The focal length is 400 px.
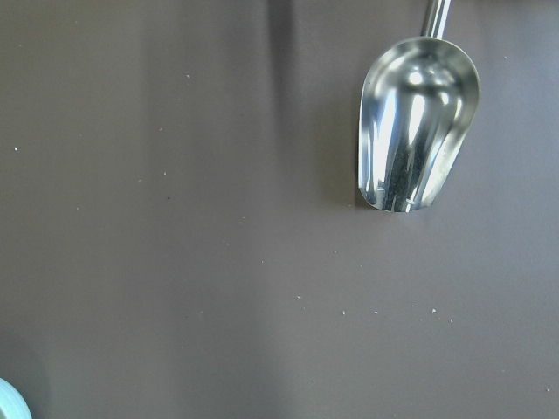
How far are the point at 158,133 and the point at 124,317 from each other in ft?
0.57

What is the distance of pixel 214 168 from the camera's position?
1.236ft

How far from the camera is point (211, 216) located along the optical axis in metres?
0.37

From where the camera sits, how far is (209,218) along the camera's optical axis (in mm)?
374

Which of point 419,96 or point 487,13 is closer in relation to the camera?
point 419,96

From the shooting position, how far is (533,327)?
14.15 inches

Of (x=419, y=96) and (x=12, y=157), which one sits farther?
(x=12, y=157)

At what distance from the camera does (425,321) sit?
0.36m

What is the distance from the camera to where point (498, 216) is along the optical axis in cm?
36.7

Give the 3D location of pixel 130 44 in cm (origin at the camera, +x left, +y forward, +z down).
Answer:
(14.4, 38.7, -15.7)

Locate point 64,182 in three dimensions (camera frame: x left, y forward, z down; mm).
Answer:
(203, 379, -24)

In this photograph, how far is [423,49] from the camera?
33.8cm

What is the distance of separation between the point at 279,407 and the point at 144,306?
0.498ft

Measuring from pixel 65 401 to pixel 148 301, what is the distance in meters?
0.12

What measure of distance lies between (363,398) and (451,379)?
0.261ft

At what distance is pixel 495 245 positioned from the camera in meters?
0.36

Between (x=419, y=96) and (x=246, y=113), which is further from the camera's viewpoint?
(x=246, y=113)

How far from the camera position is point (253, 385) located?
0.36 meters

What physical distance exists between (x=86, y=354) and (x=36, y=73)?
271mm

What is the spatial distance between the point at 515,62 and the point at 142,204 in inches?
14.66

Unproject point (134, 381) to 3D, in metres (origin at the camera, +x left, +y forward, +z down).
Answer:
(0.133, 0.365, 0.157)
